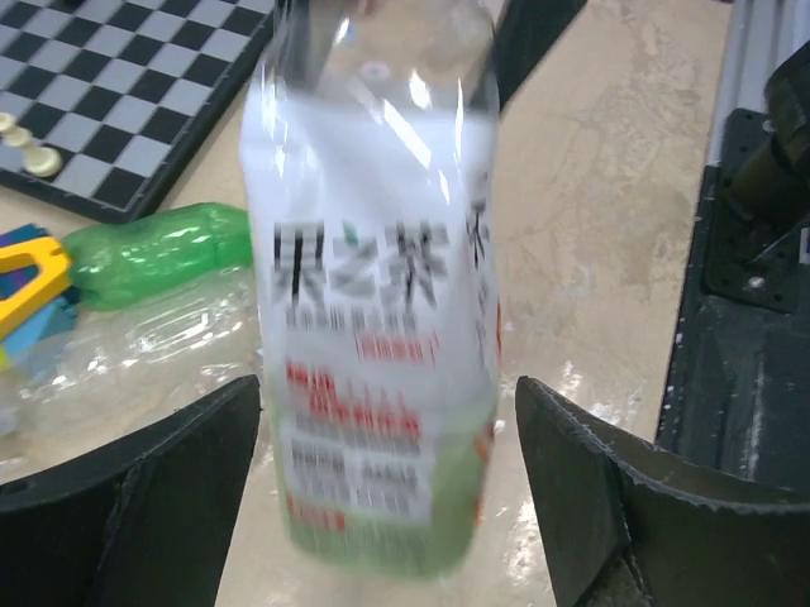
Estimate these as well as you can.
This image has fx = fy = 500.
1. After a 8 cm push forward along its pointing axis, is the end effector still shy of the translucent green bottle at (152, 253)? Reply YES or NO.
YES
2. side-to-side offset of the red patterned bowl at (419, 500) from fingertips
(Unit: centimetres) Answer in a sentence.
I can't find the red patterned bowl in this picture.
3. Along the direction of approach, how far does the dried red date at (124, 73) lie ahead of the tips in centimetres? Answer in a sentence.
I can't tell, because I don't see any dried red date.
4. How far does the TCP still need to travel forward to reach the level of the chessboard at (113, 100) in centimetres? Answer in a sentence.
That'd be 35.3 cm.
